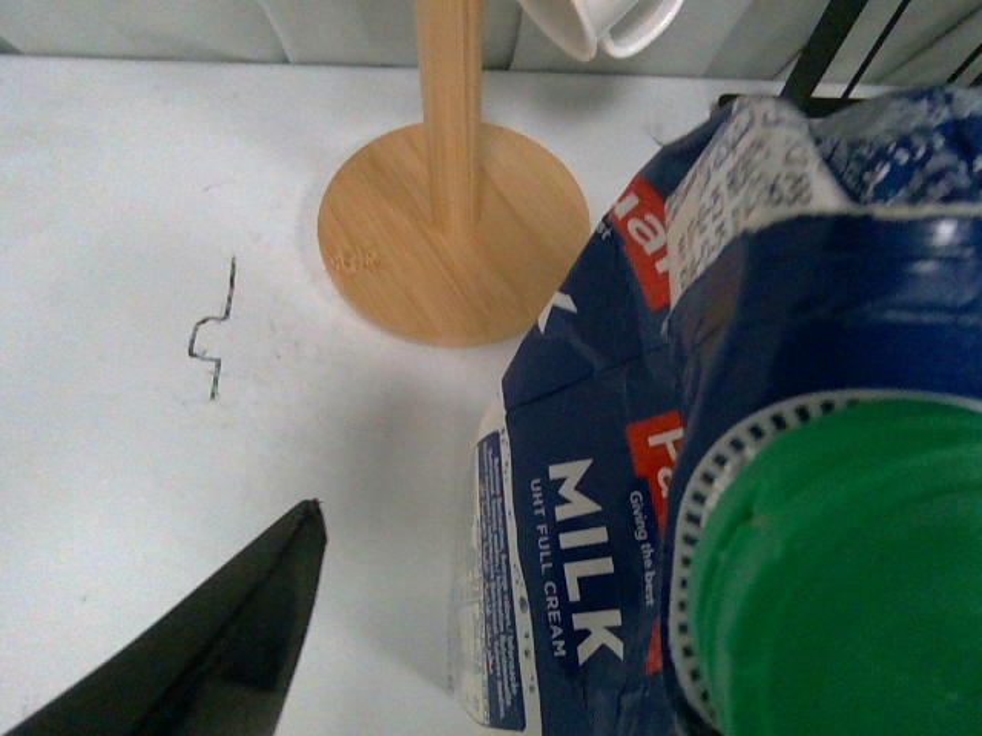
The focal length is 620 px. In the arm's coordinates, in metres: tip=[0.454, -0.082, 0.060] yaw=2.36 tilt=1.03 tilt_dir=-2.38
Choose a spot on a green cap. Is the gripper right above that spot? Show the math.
Green cap: at (837, 583)
Spot straight below the gripper: (524, 548)
Offset right in the picture: about 0.009 m
Offset up in the picture: about -0.023 m
Picture right, in the arm's axes = (cos(yaw), sin(yaw)) = (cos(2.36), sin(2.36)) = (-0.710, 0.704)
Picture up, in the arm's axes = (-sin(yaw), cos(yaw)) = (-0.704, -0.710)
Move = offset right * picture right + offset up * picture up = 0.009 * (-0.710, 0.704) + (-0.023) * (-0.704, -0.710) = (0.010, 0.023) m
Goal = tip + move = (0.454, -0.082) + (0.010, 0.023) = (0.464, -0.059) m
Length of the move = sqrt(0.010^2 + 0.023^2) = 0.025 m
Lined up (within 0.02 m)? 0.025 >= 0.02, so no
